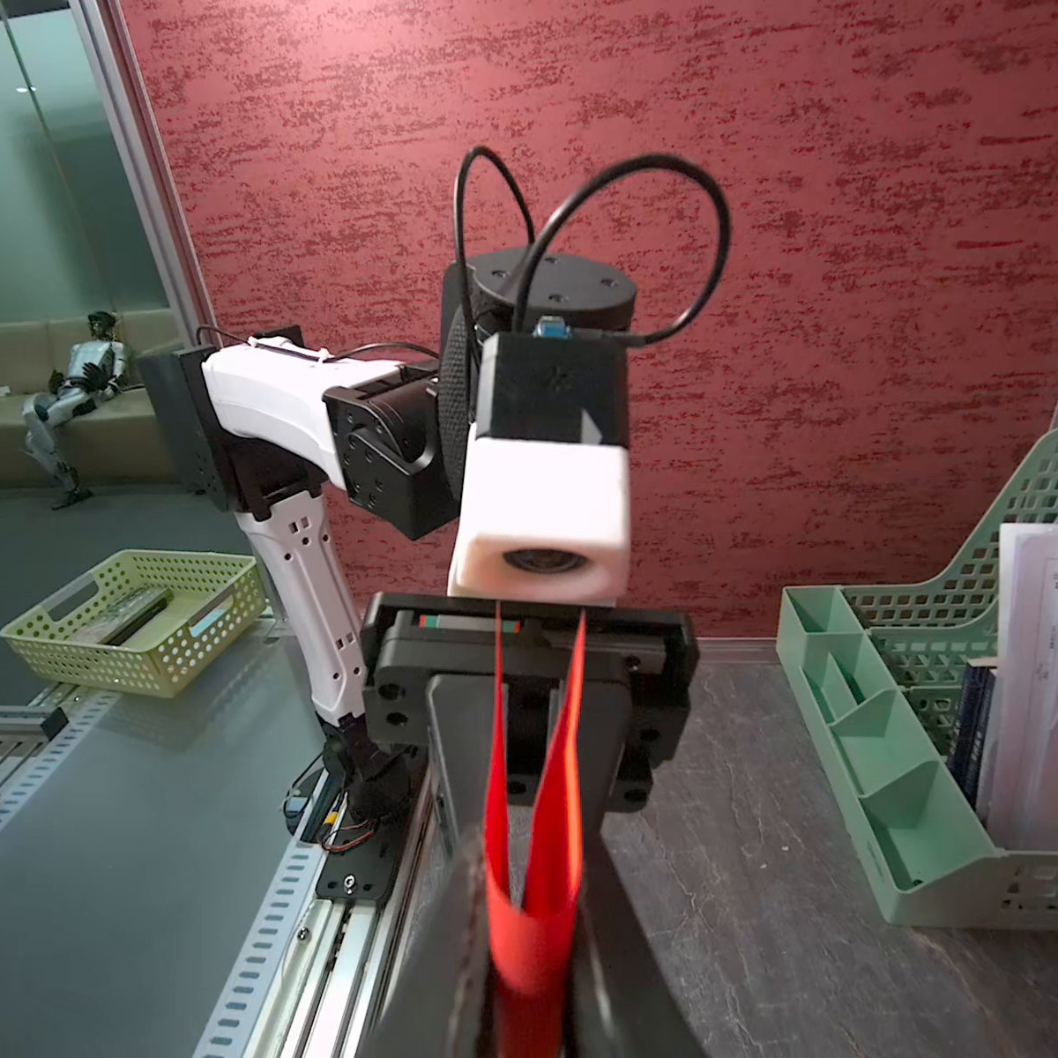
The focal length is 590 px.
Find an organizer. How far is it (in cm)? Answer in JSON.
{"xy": [218, 600], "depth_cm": 83.1}
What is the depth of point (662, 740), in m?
0.189
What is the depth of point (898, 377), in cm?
67.8
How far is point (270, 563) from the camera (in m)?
0.488
